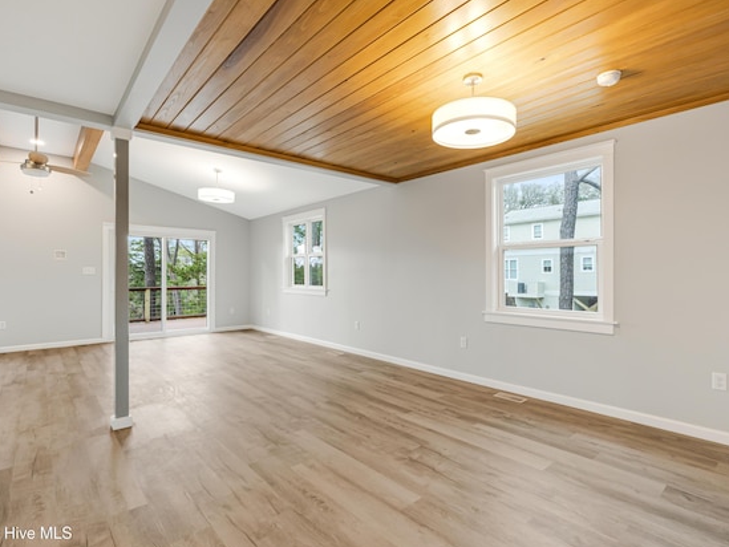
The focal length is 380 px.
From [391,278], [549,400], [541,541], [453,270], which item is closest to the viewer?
[541,541]

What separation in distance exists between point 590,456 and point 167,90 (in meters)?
3.73

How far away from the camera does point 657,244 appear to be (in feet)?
9.27

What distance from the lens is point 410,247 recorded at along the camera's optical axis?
478 cm

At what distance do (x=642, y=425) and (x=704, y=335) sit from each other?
825 mm

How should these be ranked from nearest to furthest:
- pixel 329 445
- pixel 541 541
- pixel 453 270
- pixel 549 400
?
pixel 541 541 < pixel 329 445 < pixel 549 400 < pixel 453 270

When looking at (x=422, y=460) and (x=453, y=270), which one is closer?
(x=422, y=460)

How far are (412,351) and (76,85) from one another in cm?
403

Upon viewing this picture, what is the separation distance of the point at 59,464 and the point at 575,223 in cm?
427

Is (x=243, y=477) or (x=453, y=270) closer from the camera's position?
(x=243, y=477)

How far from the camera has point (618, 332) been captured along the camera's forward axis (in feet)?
9.89

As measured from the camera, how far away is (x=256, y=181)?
19.2ft

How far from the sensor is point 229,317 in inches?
315

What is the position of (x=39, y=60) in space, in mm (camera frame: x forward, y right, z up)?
(2328, -1953, 1282)

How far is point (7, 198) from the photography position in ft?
19.2

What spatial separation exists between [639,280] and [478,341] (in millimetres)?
1603

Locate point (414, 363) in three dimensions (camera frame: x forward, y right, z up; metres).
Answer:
(4.70, 0.64, -1.13)

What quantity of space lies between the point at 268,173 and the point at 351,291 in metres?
2.09

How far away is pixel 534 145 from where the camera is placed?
3501 millimetres

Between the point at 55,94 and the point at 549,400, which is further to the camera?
the point at 549,400

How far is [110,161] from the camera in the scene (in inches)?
249

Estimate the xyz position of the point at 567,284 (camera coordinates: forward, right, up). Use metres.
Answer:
(3.39, 1.87, -0.10)

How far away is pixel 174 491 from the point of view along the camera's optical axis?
209 cm
